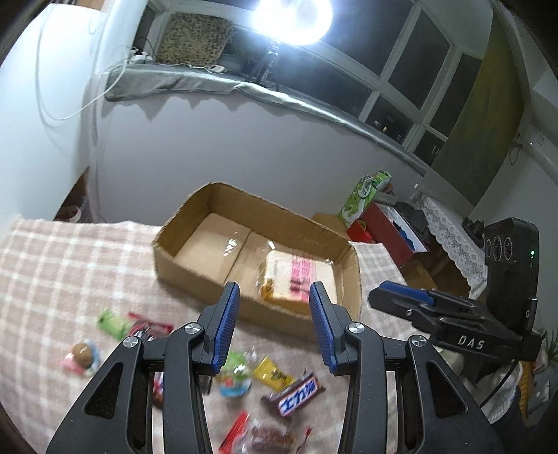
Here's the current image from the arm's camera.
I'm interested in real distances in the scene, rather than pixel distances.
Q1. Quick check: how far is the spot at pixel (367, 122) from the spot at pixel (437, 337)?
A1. A straight line from the spot at pixel (367, 122) to the spot at pixel (437, 337) would be 1.880 m long.

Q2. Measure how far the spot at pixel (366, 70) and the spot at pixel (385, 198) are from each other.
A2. The segment joining the spot at pixel (366, 70) and the spot at pixel (385, 198) has a length of 1.117 m.

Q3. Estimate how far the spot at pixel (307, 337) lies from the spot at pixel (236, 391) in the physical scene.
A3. The segment joining the spot at pixel (236, 391) and the spot at pixel (307, 337) has a length of 0.114 m.

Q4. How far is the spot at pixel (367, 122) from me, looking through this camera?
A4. The spot at pixel (367, 122) is at a depth of 1.536 m.

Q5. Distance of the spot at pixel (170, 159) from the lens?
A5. In this image, the depth of the spot at pixel (170, 159) is roughly 0.618 m.

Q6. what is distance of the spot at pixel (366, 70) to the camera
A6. The spot at pixel (366, 70) appears at a camera distance of 1.174 m.

